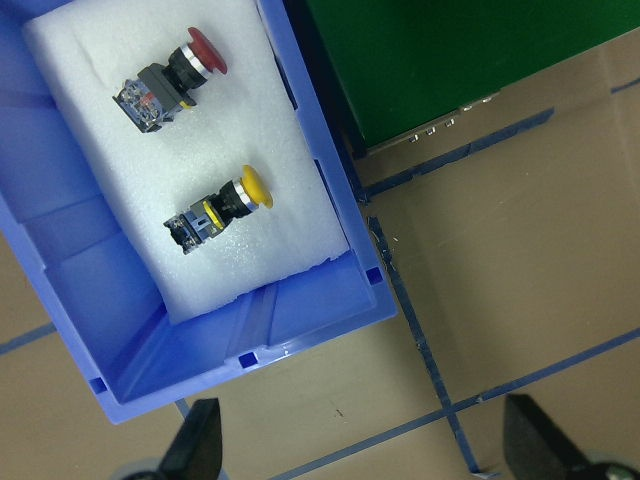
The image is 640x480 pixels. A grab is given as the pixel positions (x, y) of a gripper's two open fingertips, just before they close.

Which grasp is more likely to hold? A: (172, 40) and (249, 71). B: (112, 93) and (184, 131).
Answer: B

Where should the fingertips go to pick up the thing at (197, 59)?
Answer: [[142, 52], [216, 108]]

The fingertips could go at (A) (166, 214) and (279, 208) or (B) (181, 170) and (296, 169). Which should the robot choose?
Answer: A

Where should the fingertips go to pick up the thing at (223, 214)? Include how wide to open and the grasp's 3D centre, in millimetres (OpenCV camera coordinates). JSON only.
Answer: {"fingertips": [[197, 255], [250, 158]], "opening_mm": 90, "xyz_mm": [-79, -27, 370]}

